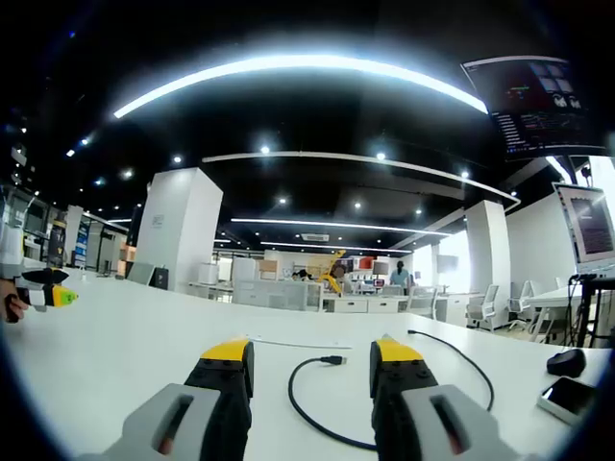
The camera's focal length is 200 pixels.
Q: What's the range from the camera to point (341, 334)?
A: Point (341, 334) appears at a camera distance of 0.58 m.
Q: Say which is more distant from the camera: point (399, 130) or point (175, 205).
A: Of point (399, 130) and point (175, 205), the one farther from the camera is point (175, 205).
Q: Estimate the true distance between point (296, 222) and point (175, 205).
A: The estimated distance from point (175, 205) to point (296, 222) is 3.38 m.
